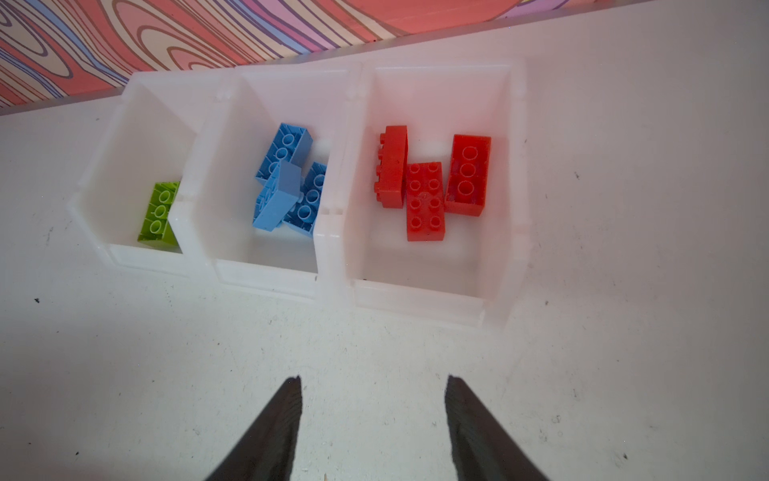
- If the robot collected items in top-down order as shown in the photo, which of the green brick located at (156, 236) or the blue brick located at (292, 142) would be collected later?
- The green brick.
- If a robot told to pick up whichever of the blue brick located at (292, 142) or the green brick located at (156, 236) is on the right grabbed the wrong one, which did it grab?
- The green brick.
- From the camera's view, which of right or left makes the statement 'the green brick located at (156, 236) lies to the ___ of the blue brick located at (292, 142)' untrue?
- Right.
